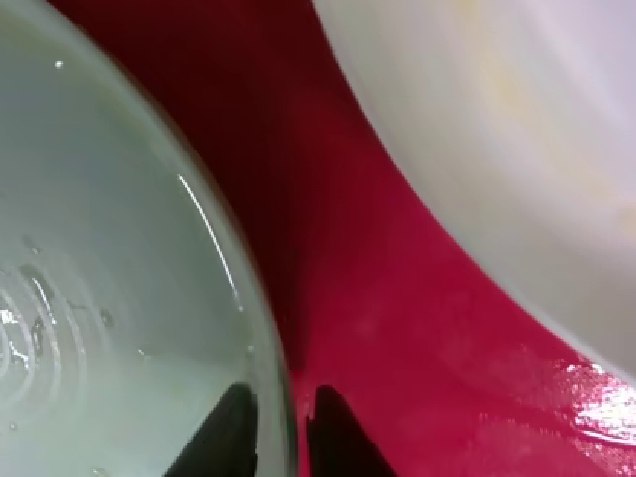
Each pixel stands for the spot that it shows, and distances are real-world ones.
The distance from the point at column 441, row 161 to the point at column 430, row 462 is 6.9cm.
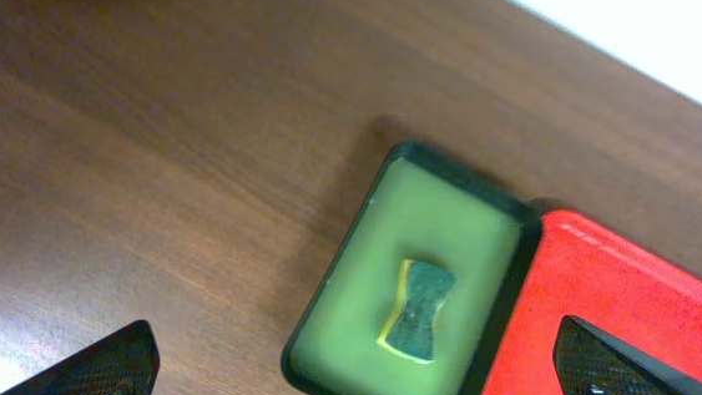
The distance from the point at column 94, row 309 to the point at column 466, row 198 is 40.4cm.
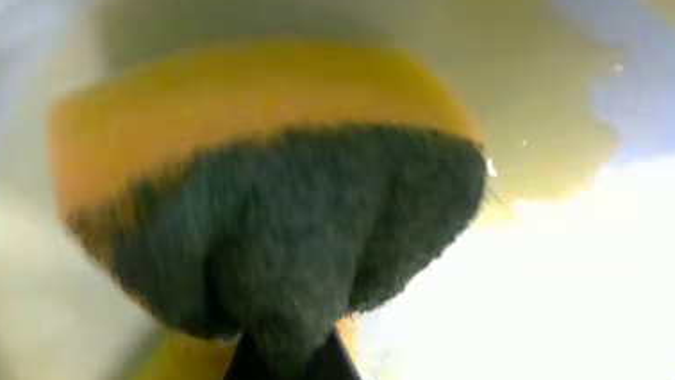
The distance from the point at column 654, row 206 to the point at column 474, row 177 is 4.1cm.
